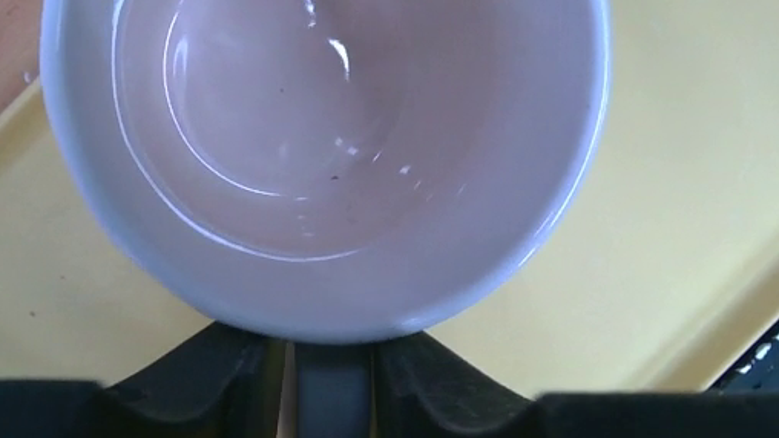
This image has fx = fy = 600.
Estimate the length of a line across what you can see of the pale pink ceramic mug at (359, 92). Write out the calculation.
Actual size ≈ 8.7 cm
Edges: (45, 92), (606, 92)
Size in the image = 606 − 45 = 561 px
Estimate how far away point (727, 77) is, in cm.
19.6
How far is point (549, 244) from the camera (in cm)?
19.7
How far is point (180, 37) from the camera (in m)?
0.12
